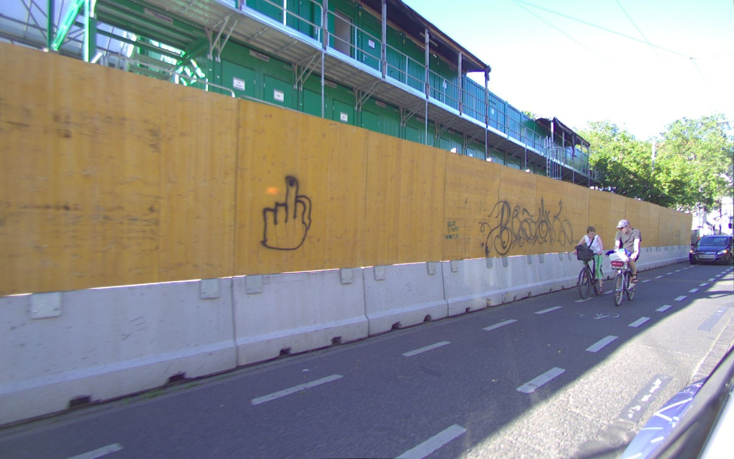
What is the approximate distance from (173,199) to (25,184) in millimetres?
1178

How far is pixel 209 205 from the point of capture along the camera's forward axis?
4.28m

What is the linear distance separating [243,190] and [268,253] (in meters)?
0.80

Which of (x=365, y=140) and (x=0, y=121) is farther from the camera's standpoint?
(x=365, y=140)

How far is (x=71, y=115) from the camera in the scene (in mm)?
3418

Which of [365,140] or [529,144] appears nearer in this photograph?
[365,140]

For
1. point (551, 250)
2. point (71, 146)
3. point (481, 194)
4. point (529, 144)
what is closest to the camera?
point (71, 146)

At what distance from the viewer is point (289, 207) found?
485 cm

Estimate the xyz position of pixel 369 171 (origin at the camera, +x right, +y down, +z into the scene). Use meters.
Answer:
(0.10, -0.78, 5.76)

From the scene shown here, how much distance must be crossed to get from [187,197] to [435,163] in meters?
4.31

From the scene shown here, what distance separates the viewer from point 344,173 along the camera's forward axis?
5449mm

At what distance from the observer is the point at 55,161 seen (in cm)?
336

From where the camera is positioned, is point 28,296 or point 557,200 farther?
point 557,200

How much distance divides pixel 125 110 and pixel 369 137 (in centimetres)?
317

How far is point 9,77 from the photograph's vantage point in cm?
312

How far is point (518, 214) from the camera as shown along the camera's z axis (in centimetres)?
900

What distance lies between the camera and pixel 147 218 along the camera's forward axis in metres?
3.86

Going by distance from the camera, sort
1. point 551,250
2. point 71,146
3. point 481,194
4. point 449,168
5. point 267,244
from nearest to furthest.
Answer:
1. point 71,146
2. point 267,244
3. point 449,168
4. point 481,194
5. point 551,250

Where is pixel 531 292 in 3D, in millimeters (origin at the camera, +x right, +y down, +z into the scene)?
(4176, 1602, 9339)

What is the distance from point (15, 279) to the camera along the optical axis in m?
3.19

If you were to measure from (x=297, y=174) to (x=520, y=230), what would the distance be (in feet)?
20.6

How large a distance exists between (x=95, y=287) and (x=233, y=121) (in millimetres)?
2155

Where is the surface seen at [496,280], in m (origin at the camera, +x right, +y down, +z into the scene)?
(2.94, 1.17, 8.27)
